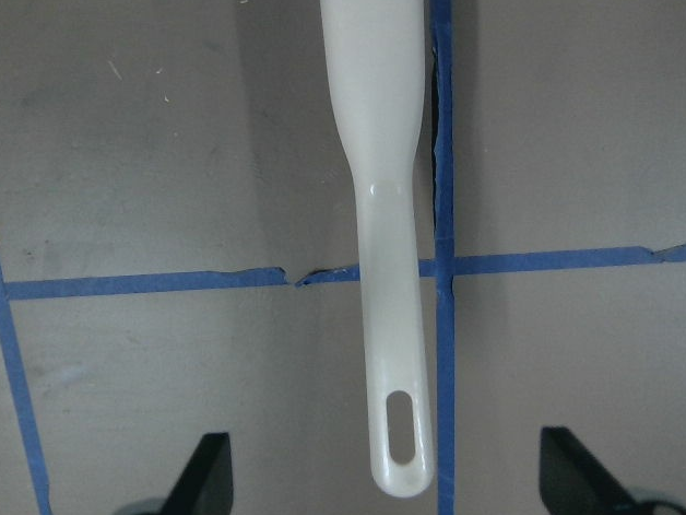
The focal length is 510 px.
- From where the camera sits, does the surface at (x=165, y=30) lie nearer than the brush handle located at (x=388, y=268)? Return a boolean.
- false
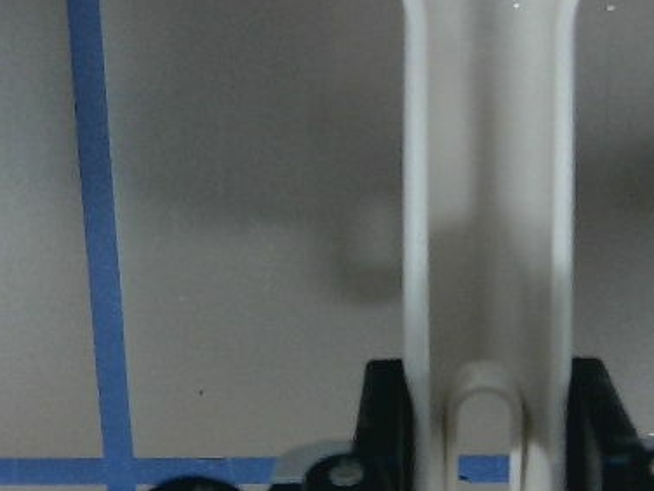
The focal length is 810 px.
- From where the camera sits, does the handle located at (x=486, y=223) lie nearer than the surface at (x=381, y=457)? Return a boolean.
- false
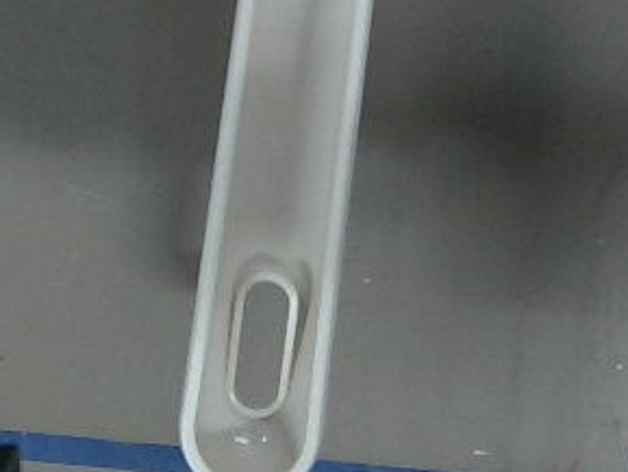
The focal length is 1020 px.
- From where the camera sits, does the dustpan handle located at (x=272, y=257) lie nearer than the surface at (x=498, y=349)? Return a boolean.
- true
